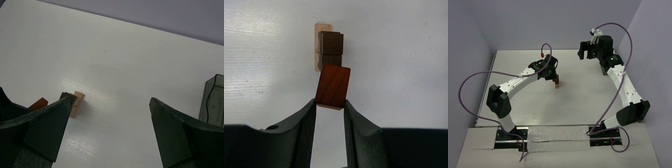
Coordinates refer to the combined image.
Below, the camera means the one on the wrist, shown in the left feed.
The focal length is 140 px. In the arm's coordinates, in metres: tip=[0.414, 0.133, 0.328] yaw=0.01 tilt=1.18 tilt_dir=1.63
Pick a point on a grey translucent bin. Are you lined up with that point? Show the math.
Grey translucent bin: at (212, 101)
Where the gripper would land if it went straight down: (126, 117)
Offset right in the picture ≈ 0.255 m
Offset up in the picture ≈ 0.040 m
Picture right, in the arm's axes = (cos(yaw), sin(yaw)) = (cos(0.01), sin(0.01)) = (1.000, 0.010)
Picture up, in the arm's axes = (-sin(yaw), cos(yaw)) = (-0.010, 1.000)
Move = offset right * picture right + offset up * picture up = 0.255 * (1.000, 0.010) + 0.040 * (-0.010, 1.000) = (0.255, 0.043) m
New position = tip + move = (0.414, 0.133) + (0.255, 0.043) = (0.669, 0.176) m
Distance to move = sqrt(0.255^2 + 0.043^2) = 0.259 m
Lined up (within 0.02 m)? 0.259 >= 0.02, so no
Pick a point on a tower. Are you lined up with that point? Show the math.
Tower: at (76, 103)
Where the gripper would land if it went straight down: (126, 117)
Offset right in the picture ≈ -0.160 m
Offset up in the picture ≈ 0.043 m
Picture right, in the arm's axes = (cos(yaw), sin(yaw)) = (cos(0.01), sin(0.01)) = (1.000, 0.010)
Picture up, in the arm's axes = (-sin(yaw), cos(yaw)) = (-0.010, 1.000)
Move = offset right * picture right + offset up * picture up = -0.160 * (1.000, 0.010) + 0.043 * (-0.010, 1.000) = (-0.160, 0.041) m
New position = tip + move = (0.414, 0.133) + (-0.160, 0.041) = (0.254, 0.174) m
Distance to move = sqrt((-0.160)^2 + 0.041^2) = 0.165 m
Lined up (within 0.02 m)? 0.165 >= 0.02, so no
